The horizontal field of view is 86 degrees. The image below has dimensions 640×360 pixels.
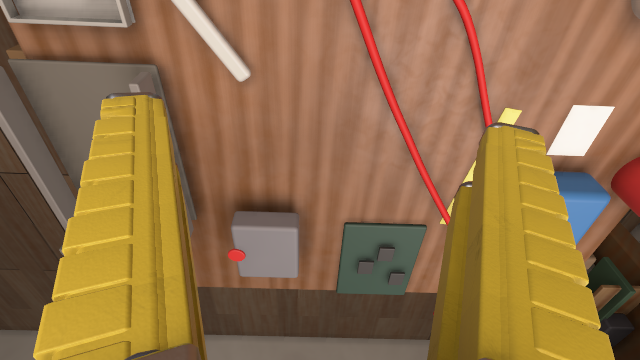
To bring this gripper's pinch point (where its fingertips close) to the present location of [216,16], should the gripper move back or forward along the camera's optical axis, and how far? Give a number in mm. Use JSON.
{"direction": "forward", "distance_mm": 340}

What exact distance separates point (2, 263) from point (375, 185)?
2457 millimetres

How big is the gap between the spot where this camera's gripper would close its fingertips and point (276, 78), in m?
0.429

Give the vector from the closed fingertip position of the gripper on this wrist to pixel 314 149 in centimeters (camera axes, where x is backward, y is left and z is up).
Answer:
(-48.1, 1.2, 4.4)

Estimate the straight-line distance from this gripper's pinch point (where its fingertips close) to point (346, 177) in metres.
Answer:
0.524

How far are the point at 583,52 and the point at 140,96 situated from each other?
24.58 inches

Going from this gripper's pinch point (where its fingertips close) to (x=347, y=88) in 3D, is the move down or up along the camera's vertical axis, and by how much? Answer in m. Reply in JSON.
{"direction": "up", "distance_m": 0.135}

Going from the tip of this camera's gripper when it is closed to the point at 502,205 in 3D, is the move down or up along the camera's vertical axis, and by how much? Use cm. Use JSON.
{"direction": "down", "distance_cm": 1.9}

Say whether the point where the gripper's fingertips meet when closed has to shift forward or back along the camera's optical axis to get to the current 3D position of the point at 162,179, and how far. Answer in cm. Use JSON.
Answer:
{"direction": "back", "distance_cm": 5.5}

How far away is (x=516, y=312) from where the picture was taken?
0.226ft

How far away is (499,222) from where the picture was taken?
9.0cm

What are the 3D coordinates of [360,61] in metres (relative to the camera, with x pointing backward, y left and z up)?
(-0.525, -0.062, 0.181)

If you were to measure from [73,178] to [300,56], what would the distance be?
490 millimetres

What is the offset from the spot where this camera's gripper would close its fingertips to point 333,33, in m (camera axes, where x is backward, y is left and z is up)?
(-0.353, -0.018, 0.201)

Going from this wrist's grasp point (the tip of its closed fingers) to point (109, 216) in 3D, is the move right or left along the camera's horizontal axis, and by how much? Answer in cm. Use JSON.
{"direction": "left", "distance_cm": 4.9}

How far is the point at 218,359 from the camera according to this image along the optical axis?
243.4 centimetres

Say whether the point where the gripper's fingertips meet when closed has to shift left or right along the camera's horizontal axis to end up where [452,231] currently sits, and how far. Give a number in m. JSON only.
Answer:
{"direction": "right", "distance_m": 0.049}

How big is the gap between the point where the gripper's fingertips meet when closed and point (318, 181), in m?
0.529

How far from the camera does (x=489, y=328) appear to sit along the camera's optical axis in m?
0.067

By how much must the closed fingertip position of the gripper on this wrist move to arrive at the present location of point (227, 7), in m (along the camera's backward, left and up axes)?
(-0.332, 0.130, 0.228)
